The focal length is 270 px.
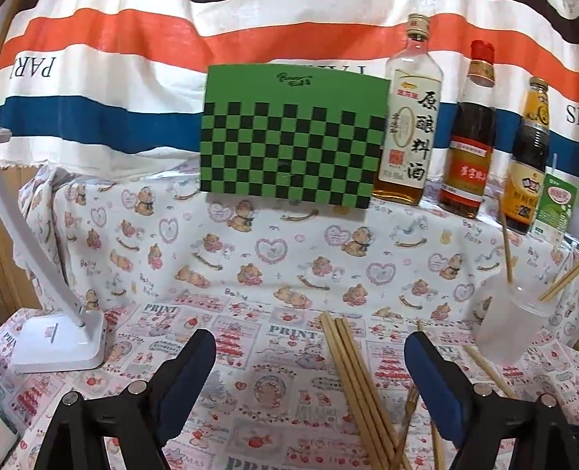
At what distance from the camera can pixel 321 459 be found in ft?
0.458

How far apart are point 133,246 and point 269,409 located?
0.883ft

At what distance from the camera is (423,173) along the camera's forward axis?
279mm

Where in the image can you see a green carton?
[556,205]

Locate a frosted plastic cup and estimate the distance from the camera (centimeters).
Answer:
(510, 317), 21.2 centimeters

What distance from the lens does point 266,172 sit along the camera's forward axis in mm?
248

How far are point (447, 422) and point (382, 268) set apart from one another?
0.817 ft

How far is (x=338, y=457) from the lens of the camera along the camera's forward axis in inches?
5.59

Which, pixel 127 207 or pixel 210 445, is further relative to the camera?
pixel 127 207

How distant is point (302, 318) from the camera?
12.10 inches

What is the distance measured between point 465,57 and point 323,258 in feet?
1.104

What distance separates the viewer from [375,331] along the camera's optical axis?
29.2 cm

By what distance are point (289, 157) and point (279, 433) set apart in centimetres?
23.6

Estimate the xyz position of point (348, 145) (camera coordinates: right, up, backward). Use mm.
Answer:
(53, 83, -230)

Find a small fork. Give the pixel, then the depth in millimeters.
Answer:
(402, 438), 153 millimeters

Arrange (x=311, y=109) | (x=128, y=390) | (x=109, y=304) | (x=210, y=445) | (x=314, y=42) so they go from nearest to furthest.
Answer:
(x=128, y=390) < (x=210, y=445) < (x=311, y=109) < (x=314, y=42) < (x=109, y=304)

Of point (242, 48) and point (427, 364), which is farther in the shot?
point (242, 48)

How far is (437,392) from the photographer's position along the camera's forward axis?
0.067m

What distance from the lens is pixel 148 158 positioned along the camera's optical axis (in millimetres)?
316

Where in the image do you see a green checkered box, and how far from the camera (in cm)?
(291, 136), 23.1 cm

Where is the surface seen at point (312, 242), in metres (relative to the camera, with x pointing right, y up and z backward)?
(0.025, -0.008, -0.290)
